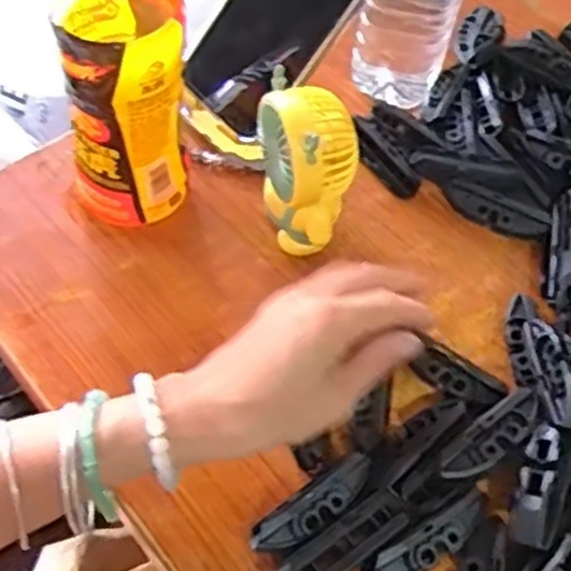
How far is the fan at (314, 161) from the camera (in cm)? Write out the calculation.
Opposite edges: (301, 86), (317, 253)
True size ≈ 9.9 cm
Size in the image = √((317 − 301)² + (253 − 86)²) = 168 px
Focal length ≈ 800 px
Distance = focal length × true size ÷ size in the image = 800 × 9.9 ÷ 168 = 47.1 cm
